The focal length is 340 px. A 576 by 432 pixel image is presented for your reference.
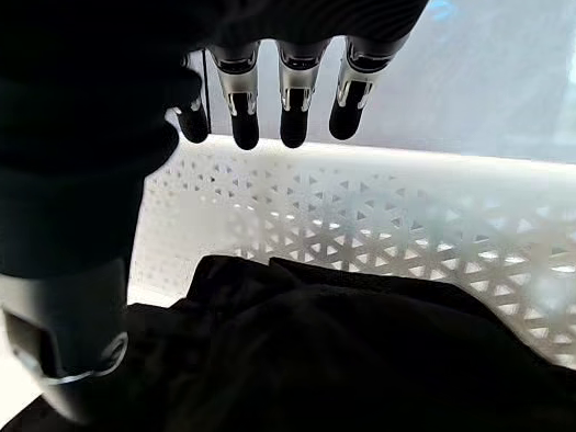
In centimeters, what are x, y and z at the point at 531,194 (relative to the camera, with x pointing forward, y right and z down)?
(16.7, 11.2, -1.0)

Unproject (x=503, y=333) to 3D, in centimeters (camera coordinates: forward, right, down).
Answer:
(14.9, 8.9, 4.9)

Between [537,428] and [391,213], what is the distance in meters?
0.114

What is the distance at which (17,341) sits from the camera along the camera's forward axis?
0.228ft

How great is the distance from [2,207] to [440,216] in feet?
0.610

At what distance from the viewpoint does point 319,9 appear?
69 millimetres

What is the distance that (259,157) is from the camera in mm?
225

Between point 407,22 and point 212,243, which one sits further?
point 212,243

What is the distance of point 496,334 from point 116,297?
5.75 inches

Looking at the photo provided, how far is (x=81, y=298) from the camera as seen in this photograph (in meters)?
0.067

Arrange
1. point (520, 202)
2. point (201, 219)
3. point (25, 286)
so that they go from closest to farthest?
point (25, 286) → point (520, 202) → point (201, 219)

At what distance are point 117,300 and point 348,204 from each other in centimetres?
15.7

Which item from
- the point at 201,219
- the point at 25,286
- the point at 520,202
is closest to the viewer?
the point at 25,286

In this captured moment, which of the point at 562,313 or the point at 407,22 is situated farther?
the point at 562,313

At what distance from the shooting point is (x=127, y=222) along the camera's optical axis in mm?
64

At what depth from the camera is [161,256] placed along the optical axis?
0.284 m

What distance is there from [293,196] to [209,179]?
65 mm

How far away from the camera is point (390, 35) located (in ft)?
0.267

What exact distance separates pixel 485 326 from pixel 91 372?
0.483ft

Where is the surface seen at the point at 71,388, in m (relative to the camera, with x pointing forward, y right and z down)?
(0.080, -0.052, 0.042)

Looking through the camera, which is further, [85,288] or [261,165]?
[261,165]

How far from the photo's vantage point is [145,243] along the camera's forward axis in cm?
28.6

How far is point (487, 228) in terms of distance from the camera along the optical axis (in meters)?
0.179
